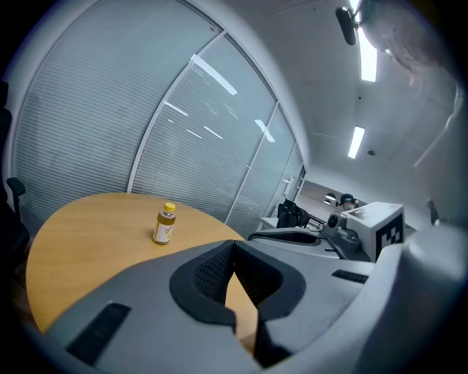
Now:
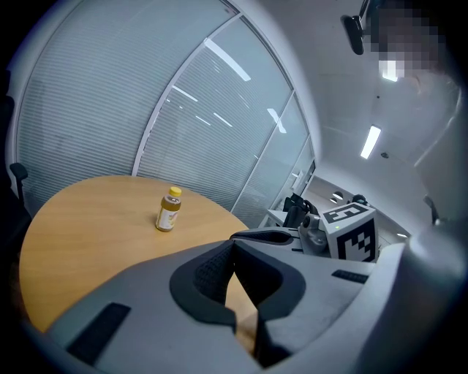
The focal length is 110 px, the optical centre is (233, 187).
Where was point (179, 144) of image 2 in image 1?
[171, 160]
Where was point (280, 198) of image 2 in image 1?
[273, 205]
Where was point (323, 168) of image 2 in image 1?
[313, 172]
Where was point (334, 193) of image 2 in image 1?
[327, 195]
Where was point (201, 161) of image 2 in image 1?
[193, 175]
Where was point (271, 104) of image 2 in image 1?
[258, 115]
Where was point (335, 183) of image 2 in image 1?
[326, 185]
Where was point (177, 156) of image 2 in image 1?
[169, 172]
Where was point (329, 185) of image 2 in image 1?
[321, 188]
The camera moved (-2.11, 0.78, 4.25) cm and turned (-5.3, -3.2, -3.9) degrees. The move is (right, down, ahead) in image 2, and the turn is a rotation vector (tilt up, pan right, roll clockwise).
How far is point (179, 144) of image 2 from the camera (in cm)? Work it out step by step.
In image 1: (171, 160)
Lens distortion: too large to triangulate
Estimated depth ≈ 71.6 cm
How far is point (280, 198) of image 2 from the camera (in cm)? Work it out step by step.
In image 1: (273, 205)
Lens distortion: small
Without the rotation = (273, 205) rotated by (5.3, 3.2, 3.9) degrees = (279, 198)
Shift in x = 279 - 280 = -1 px, too small to triangulate
Estimated depth ≈ 231.2 cm
